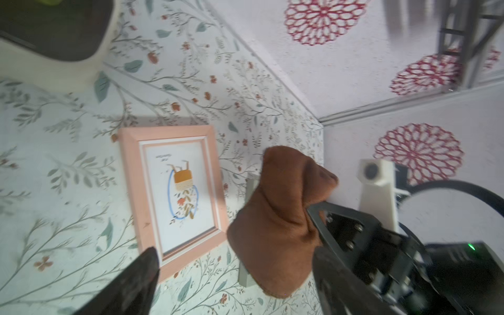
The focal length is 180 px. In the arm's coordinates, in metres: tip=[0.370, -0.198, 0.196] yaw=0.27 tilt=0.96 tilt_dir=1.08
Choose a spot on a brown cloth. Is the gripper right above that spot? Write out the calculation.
Brown cloth: at (281, 218)
Where the gripper would land: (137, 217)
Gap right in the picture ≈ 0.099 m
Gap up in the picture ≈ 0.004 m
Picture right, in the arm's axes = (cos(yaw), sin(yaw)) = (cos(0.27), sin(0.27)) = (0.964, 0.267)
Picture up, in the arm's axes = (-sin(yaw), cos(yaw)) = (-0.267, 0.964)
Move = gap right × picture right + gap up × picture up = 0.099 × (0.964, 0.267) + 0.004 × (-0.267, 0.964) = (0.094, 0.030) m
Target = tip + move = (0.370, -0.198) + (0.094, 0.030) = (0.464, -0.168) m
Distance to move = √(0.094² + 0.030²) = 0.099 m
Lined up (within 0.02 m)? 0.099 ≥ 0.02, so no
